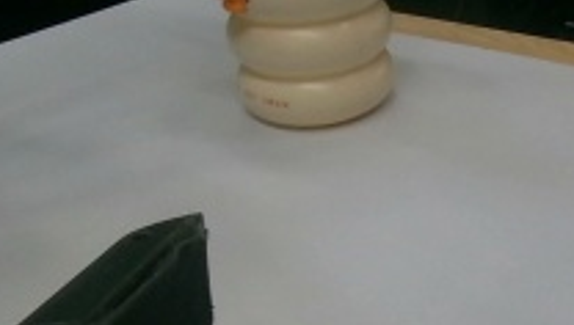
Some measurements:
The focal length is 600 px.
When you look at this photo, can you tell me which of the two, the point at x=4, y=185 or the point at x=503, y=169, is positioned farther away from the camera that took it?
The point at x=4, y=185
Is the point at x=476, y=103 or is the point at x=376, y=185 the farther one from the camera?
The point at x=476, y=103
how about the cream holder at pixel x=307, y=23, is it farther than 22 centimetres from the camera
Yes
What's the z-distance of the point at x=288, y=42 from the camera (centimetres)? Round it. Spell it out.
Thirty-five centimetres
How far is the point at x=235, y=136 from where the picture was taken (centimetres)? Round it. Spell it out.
Thirty-nine centimetres
